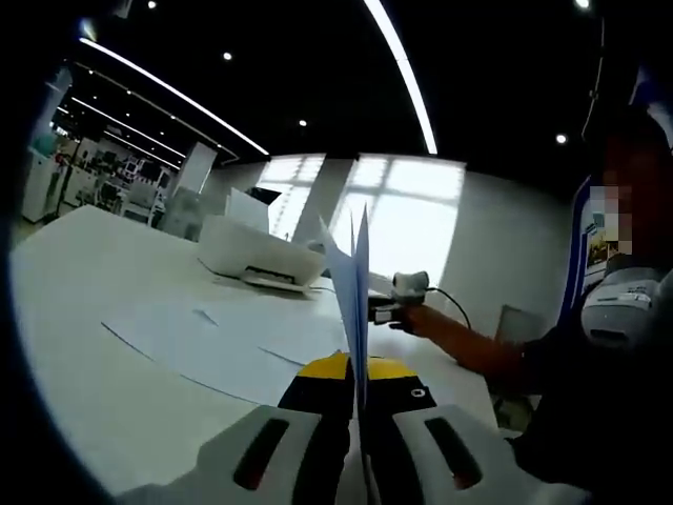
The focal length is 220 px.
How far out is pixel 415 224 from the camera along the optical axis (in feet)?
9.14

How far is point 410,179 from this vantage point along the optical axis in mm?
2971

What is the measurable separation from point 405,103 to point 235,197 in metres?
2.56

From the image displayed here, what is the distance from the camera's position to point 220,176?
536.7 cm

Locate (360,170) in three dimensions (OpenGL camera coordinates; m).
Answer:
(0.144, 1.291, -3.372)

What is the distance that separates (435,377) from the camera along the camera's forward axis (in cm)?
32.3

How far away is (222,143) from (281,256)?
5.36 metres

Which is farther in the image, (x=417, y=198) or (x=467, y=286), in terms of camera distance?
(x=417, y=198)

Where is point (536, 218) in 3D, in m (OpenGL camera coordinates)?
(2.350, 0.426, -2.045)

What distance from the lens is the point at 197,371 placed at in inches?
5.47

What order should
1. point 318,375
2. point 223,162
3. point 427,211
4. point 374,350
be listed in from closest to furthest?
point 318,375 < point 374,350 < point 427,211 < point 223,162

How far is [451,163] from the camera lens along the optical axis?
2.75 metres

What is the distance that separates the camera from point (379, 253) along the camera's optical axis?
291.0 cm

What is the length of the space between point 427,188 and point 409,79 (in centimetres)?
158.9

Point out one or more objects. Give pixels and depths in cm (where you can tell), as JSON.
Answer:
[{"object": "white printer", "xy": [262, 256], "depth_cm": 59.4}, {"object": "white table", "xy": [96, 275]}]

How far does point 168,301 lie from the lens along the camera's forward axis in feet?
0.76

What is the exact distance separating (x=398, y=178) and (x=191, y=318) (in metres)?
3.19

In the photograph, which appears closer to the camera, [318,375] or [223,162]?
[318,375]
